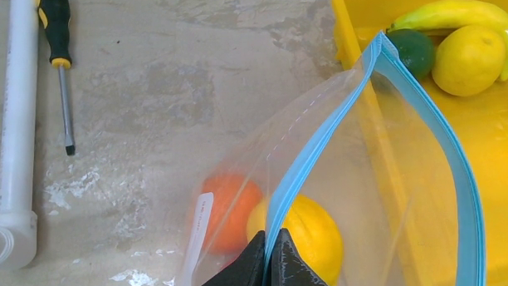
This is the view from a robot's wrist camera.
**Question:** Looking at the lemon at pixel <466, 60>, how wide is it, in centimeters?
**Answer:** It's about 7.1cm across.

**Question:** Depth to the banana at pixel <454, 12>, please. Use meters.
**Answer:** Maybe 0.406m.

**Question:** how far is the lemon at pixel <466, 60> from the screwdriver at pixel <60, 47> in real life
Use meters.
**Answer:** 0.439m or so.

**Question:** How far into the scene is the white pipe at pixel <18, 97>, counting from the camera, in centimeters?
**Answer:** Close to 34.2cm.

